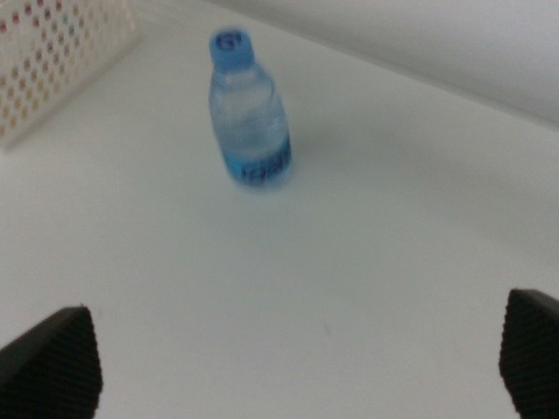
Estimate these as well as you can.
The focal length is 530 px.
1. Say whether the arm needs to shift left or right to align with the bottle at 248,115.
From what I can see, left.
2. For a straight-on approach to the blue cap at 232,56, what lateral and vertical repositioning does the gripper need first?
Adjust 4 cm left and 5 cm up.
3. Distance from the jaw tips to the blue cap at 232,56 along the approach axis?
Around 29 cm forward.
4. Robot, how far forward along the gripper's pointing direction is the bottle at 248,115 from your fingertips?
Around 32 cm forward.
